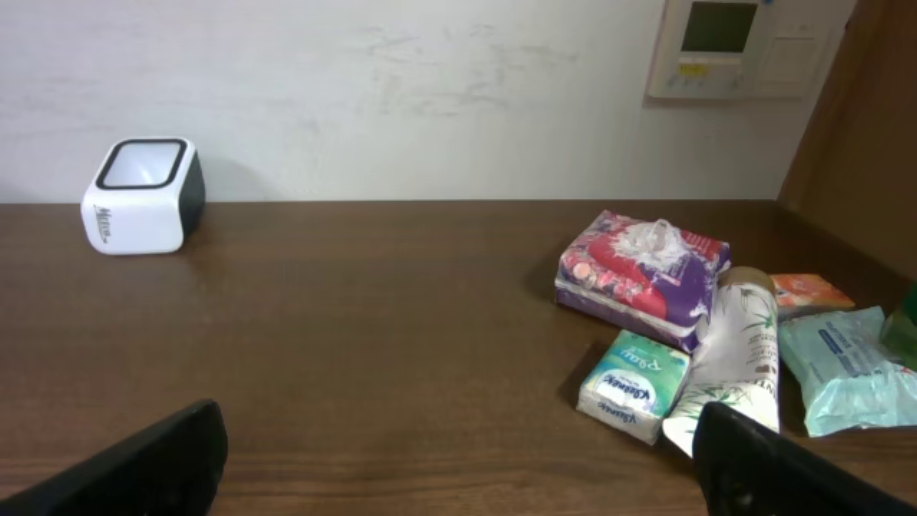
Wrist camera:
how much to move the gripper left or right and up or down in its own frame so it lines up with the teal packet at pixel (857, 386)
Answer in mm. 267 millimeters right / 134 millimeters down.
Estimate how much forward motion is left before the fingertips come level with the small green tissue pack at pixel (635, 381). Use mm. Around 179 millimeters.
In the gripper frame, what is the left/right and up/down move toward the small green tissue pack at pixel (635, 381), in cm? 12.1 centimeters right / 13.6 centimeters down.
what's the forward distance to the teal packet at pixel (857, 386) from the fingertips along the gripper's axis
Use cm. Around 17.3 centimeters.
